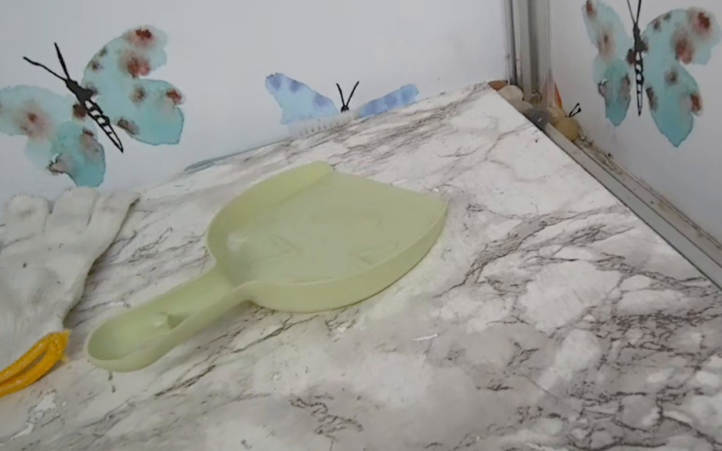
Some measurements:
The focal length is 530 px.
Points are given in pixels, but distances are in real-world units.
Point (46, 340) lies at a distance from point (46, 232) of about 142 mm.
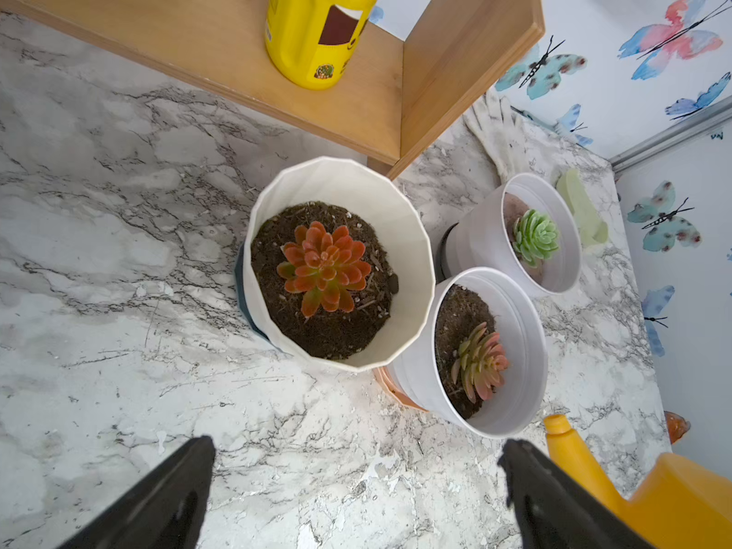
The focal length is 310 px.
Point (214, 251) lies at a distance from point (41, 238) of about 119 mm.
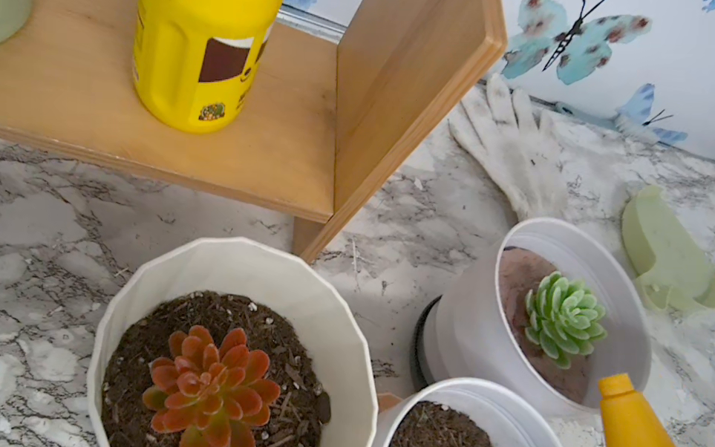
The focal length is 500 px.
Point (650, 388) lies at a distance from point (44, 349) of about 562 mm.
